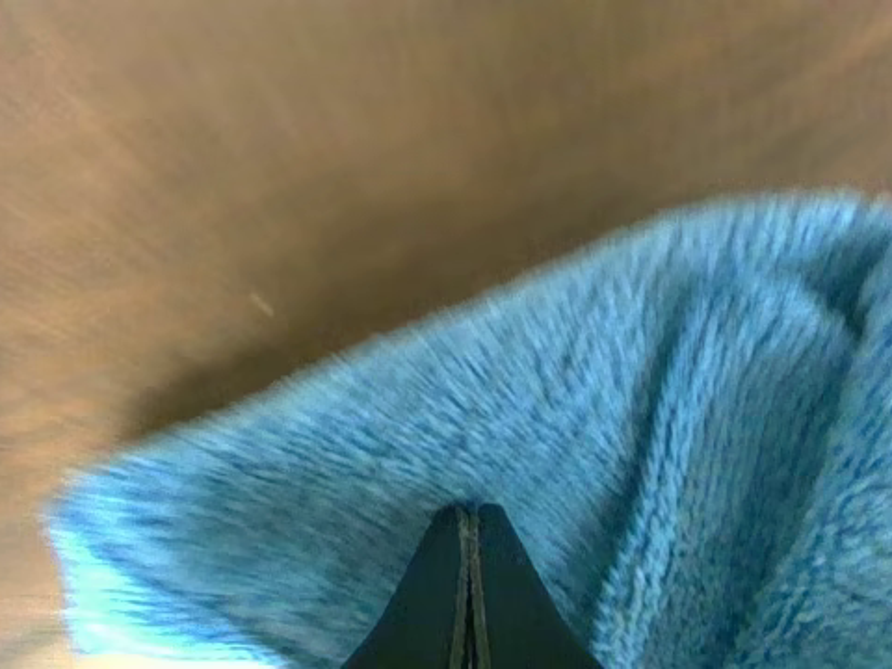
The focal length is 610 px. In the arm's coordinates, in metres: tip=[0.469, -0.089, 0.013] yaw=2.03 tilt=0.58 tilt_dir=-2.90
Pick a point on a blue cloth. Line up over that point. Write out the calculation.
Blue cloth: pixel (733, 406)
Going straight down, the gripper lands at: (444, 527)
Error right in the image ≈ 0.047 m
Error up in the image ≈ 0.023 m
Image right, in the arm's axes = (cos(yaw), sin(yaw)) = (cos(2.03), sin(2.03)) = (-0.443, 0.896)
Image up, in the arm's axes = (-sin(yaw), cos(yaw)) = (-0.896, -0.443)
Move = error right × image right + error up × image up = 0.047 × (-0.443, 0.896) + 0.023 × (-0.896, -0.443) = (-0.041, 0.032) m
Goal = tip + move = (0.469, -0.089) + (-0.041, 0.032) = (0.428, -0.057) m
Length of the move = √((-0.041)² + 0.032²) = 0.052 m
Lined up to begin with (within 0.02 m)? 0.052 ≥ 0.02, so no
